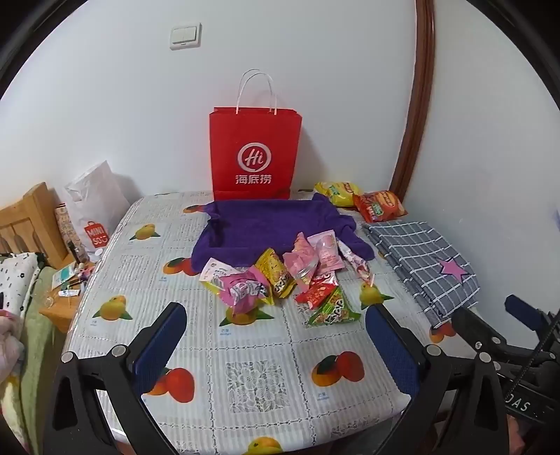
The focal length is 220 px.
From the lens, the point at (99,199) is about 0.460 metres away.
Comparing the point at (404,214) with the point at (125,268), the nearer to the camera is the point at (125,268).
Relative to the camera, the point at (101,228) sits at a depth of 0.508 metres.
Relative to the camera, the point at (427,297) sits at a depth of 0.349 metres.
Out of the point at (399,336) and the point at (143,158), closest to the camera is the point at (399,336).
